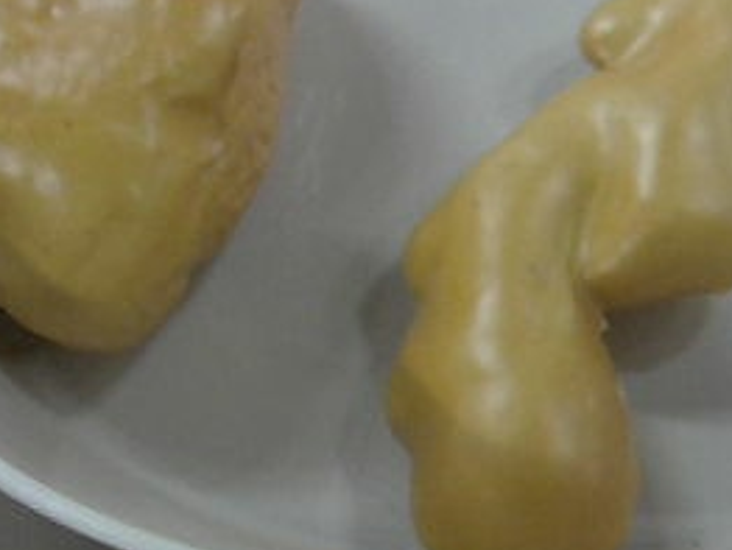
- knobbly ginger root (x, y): <590, 319>
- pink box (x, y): not in the image
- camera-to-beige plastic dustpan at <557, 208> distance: not found
